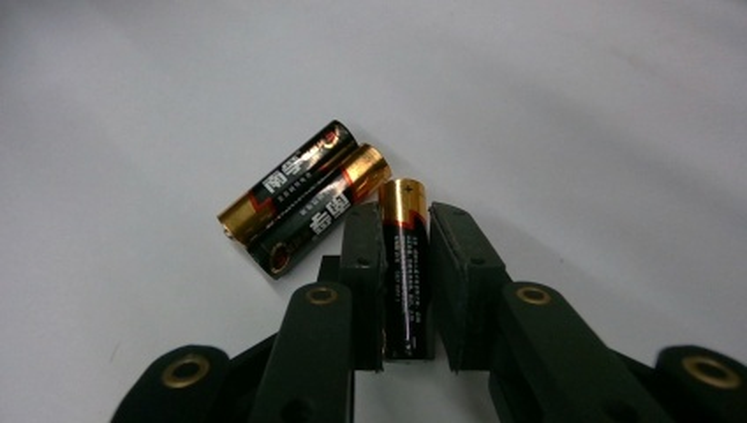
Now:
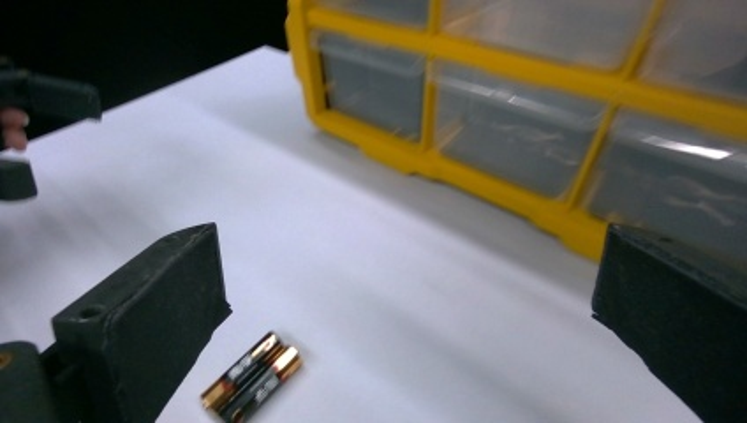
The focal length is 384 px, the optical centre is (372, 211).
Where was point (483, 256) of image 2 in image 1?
[739, 9]
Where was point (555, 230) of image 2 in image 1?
out of view
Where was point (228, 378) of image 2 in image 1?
[262, 192]
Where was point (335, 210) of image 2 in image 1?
out of view
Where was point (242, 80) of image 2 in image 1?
out of view
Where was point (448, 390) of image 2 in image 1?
[671, 242]
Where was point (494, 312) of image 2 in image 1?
out of view
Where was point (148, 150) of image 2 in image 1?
out of view
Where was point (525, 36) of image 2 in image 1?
out of view
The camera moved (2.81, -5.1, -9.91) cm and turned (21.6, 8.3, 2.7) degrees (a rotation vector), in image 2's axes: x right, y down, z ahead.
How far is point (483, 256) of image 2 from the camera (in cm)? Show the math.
In image 1: (739, 9)
Lens distortion: small
With the camera's turn undone = (739, 9) rotated by (-21.6, -8.3, -2.7) degrees = (609, 169)
Shift in x = 609 - 483 = 126 px
Pixels from centre = 609 - 372 = 237 px
Depth = (focal length * move right - pixels from centre * move ahead) / shift = (384 * 2.81 - 237 * (-9.91)) / 126 = (1079.04 - (-2348.67)) / 126 = 3427.71 / 126 = 27.2 cm
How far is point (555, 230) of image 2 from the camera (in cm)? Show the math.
In image 1: out of view, so can't triangulate
Estimated depth ~ 27.1 cm
